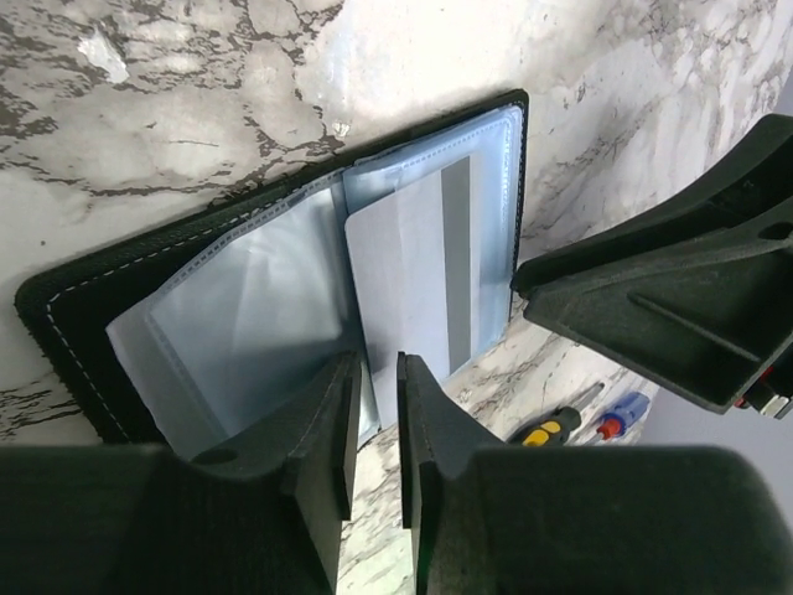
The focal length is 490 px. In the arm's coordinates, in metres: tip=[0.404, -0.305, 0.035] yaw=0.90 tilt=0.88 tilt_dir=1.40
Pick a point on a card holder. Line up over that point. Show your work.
Card holder: at (67, 304)
Where the gripper would land: (364, 356)
Offset right in the image ≈ -0.070 m
Offset up in the image ≈ 0.043 m
Image right, in the arm's axes = (cos(yaw), sin(yaw)) = (cos(0.90), sin(0.90)) = (0.622, 0.783)
Image up, in the arm's axes = (-sin(yaw), cos(yaw)) = (-0.783, 0.622)
Move = offset right × image right + offset up × image up = -0.070 × (0.622, 0.783) + 0.043 × (-0.783, 0.622) = (-0.077, -0.028) m
Goal = tip + move = (0.404, -0.305) + (-0.077, -0.028) = (0.327, -0.333) m
Length of the move = √((-0.077)² + (-0.028)²) = 0.082 m
Lined up already (within 0.02 m)? 0.082 ≥ 0.02, so no
